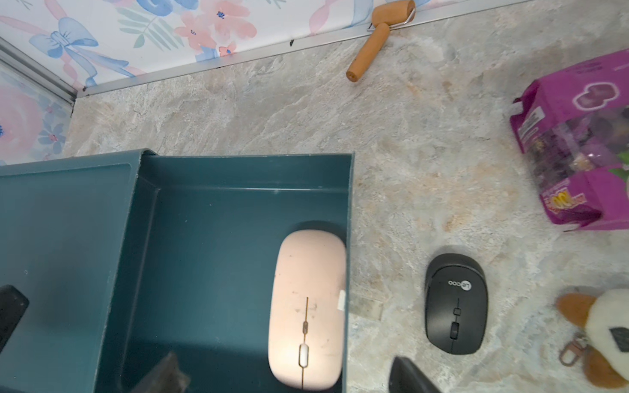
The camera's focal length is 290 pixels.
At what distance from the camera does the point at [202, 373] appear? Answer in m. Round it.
0.23 m.

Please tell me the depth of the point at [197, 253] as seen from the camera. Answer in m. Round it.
0.26 m.

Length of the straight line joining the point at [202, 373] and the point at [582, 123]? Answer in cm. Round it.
42 cm.

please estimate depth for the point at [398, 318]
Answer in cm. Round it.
35 cm.

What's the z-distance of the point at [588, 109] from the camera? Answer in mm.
312 mm.

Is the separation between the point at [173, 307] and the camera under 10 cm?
No.

